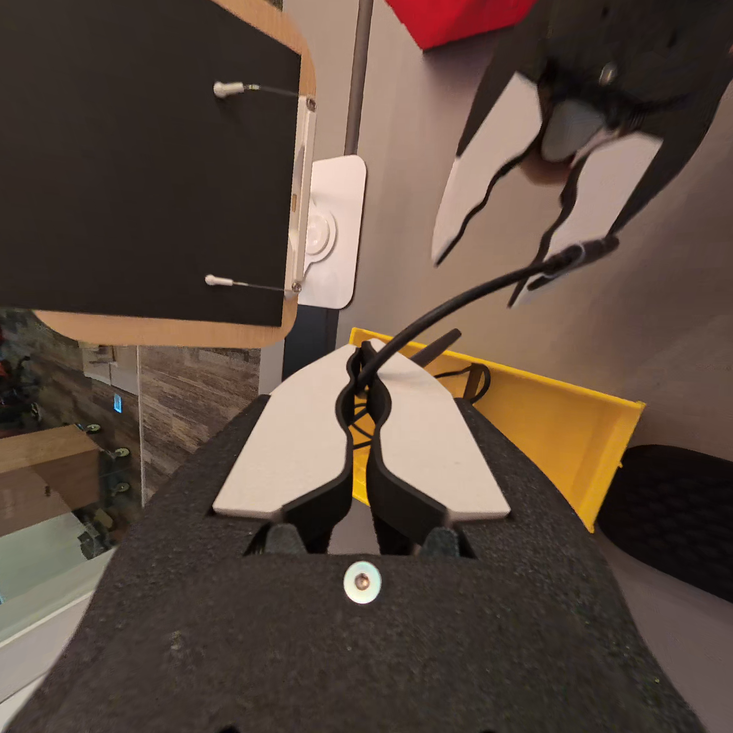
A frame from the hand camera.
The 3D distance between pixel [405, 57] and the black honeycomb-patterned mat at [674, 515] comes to 61.9 cm.
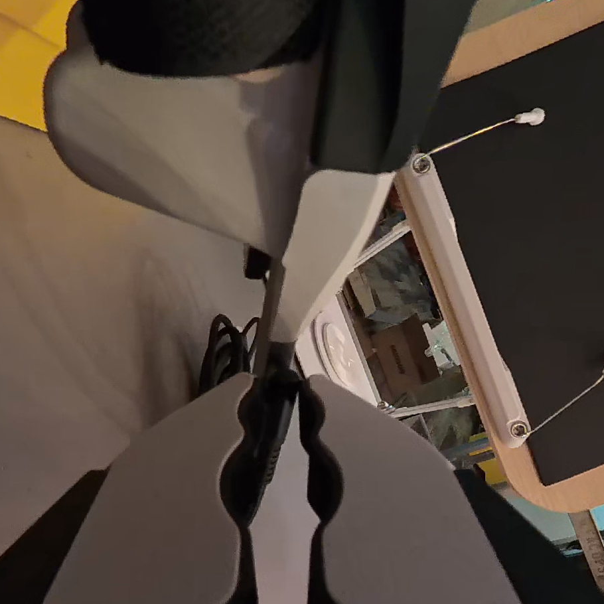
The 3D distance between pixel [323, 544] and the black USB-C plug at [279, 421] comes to 6.4 cm.
